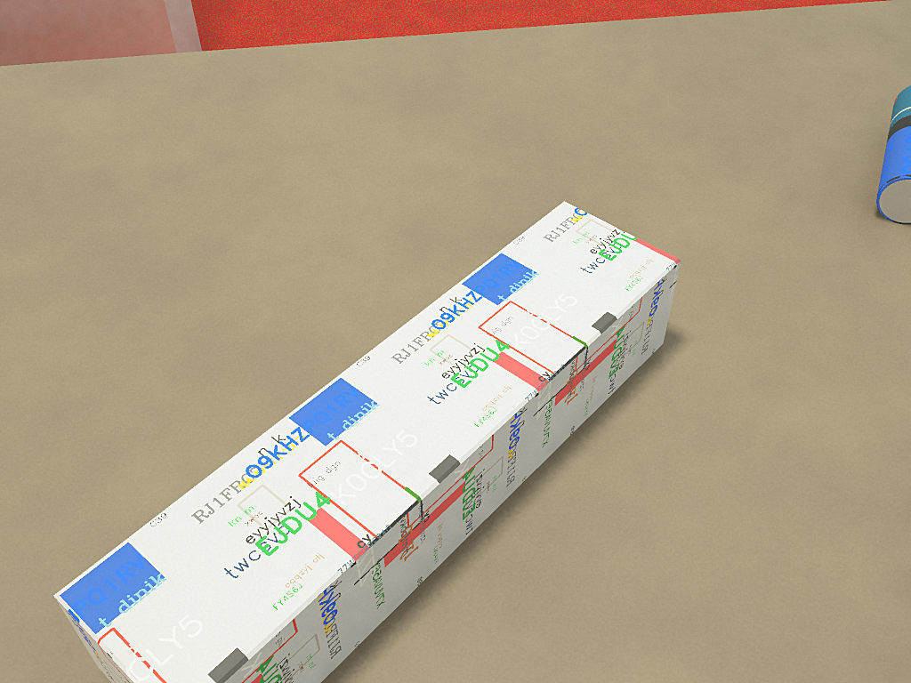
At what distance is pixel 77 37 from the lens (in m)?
1.805

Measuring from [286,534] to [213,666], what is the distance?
34mm

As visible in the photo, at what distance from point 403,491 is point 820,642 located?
113 millimetres

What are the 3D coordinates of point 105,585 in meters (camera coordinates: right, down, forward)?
(-0.077, 0.054, 0.209)

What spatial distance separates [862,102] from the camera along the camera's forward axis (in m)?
0.412

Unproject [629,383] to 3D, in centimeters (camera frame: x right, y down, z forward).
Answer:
(5.5, 1.3, 30.0)

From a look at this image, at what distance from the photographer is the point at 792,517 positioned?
265mm

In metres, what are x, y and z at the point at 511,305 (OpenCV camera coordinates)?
(0.016, -0.010, 0.270)

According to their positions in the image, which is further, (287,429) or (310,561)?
(287,429)

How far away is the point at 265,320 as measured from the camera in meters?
0.321

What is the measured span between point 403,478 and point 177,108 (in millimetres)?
253

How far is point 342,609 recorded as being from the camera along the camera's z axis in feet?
0.725

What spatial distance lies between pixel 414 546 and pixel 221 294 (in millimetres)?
137

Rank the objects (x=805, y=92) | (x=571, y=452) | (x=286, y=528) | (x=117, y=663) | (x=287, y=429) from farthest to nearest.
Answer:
1. (x=805, y=92)
2. (x=571, y=452)
3. (x=287, y=429)
4. (x=286, y=528)
5. (x=117, y=663)

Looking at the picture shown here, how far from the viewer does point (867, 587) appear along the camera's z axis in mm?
249

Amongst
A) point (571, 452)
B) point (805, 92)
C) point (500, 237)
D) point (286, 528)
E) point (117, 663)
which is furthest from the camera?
point (805, 92)

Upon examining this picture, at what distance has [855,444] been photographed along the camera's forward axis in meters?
0.282

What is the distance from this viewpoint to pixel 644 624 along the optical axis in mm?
242

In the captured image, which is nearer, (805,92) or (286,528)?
(286,528)

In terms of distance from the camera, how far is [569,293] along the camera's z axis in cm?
27.4

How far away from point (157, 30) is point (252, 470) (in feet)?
5.855

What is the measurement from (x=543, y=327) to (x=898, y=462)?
0.372 ft
